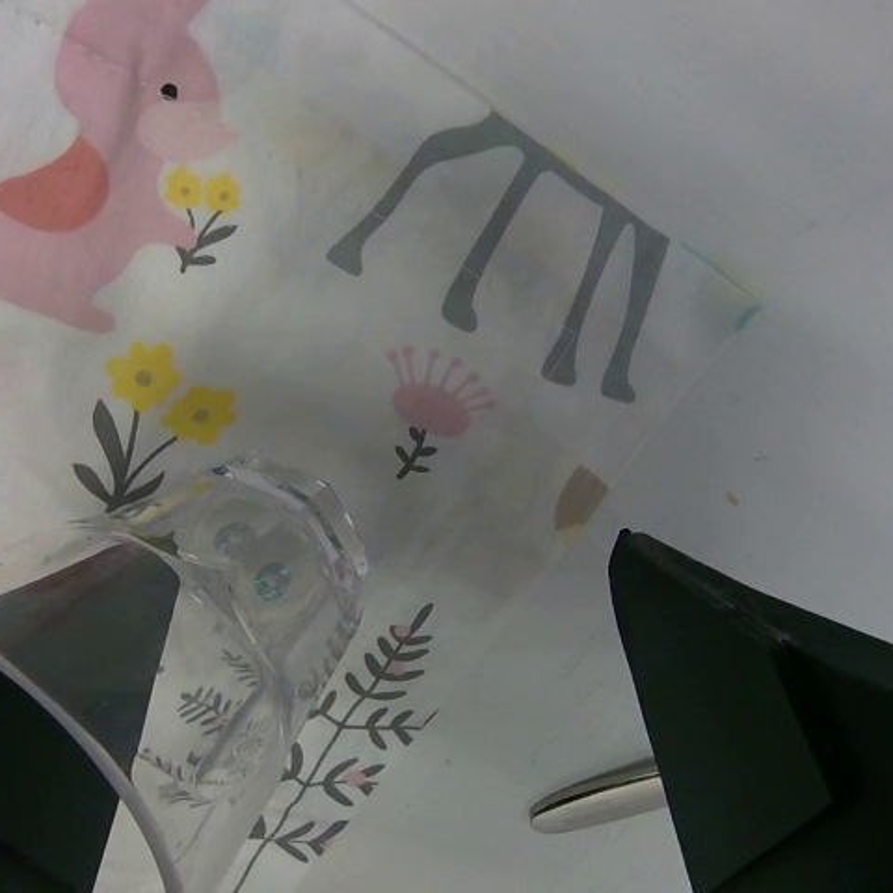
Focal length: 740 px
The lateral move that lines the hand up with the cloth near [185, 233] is 1.5 inches left.
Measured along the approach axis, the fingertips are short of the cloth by 1.5 inches.
